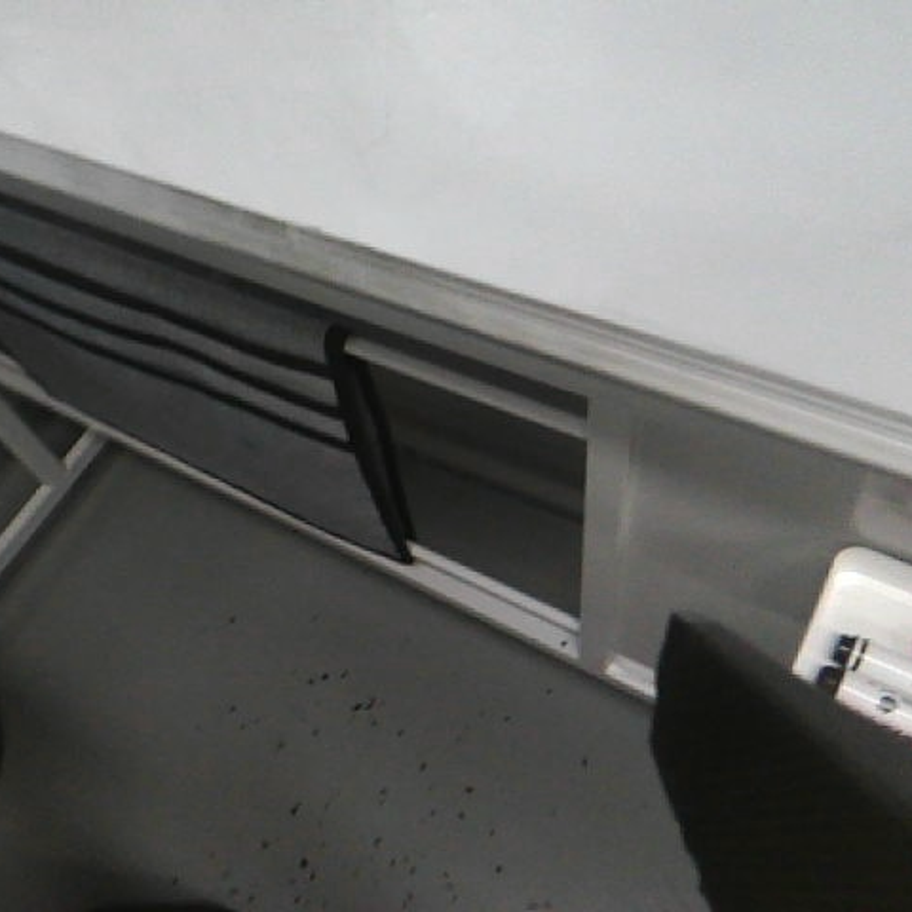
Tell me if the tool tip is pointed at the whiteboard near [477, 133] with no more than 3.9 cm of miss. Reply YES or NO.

NO

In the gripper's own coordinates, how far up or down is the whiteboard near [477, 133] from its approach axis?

5.6 cm up.

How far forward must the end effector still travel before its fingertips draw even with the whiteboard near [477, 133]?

About 22.9 cm.

